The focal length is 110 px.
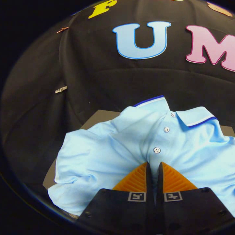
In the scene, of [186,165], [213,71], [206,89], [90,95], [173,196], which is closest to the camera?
[173,196]

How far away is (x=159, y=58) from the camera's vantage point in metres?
0.481

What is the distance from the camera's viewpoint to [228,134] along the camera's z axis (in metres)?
0.138

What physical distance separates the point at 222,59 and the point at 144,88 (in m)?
0.546

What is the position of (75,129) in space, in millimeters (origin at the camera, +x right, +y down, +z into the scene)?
(-406, 117, 954)

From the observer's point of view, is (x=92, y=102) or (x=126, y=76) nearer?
(x=126, y=76)

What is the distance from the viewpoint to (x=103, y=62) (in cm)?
61.2

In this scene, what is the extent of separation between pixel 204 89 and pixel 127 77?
492 mm

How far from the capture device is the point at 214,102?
0.479m

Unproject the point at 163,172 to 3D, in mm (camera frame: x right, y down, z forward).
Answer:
(47, 73, 99)

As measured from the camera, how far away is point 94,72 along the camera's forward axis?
681 mm

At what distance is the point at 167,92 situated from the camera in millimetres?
600

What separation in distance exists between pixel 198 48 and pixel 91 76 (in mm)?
707

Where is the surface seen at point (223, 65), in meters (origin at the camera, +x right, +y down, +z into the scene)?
(0.548, -0.372, 0.302)

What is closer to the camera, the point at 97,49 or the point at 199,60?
the point at 199,60

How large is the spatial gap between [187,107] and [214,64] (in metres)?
0.392

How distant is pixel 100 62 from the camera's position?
61.5 cm

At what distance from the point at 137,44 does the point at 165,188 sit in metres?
0.674

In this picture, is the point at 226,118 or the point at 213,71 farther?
the point at 226,118

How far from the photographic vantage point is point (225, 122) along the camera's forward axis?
0.509 m

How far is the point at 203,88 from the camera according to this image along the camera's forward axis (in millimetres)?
470

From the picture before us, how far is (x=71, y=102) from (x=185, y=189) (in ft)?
3.035

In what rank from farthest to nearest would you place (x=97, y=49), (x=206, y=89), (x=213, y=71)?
(x=97, y=49) → (x=206, y=89) → (x=213, y=71)
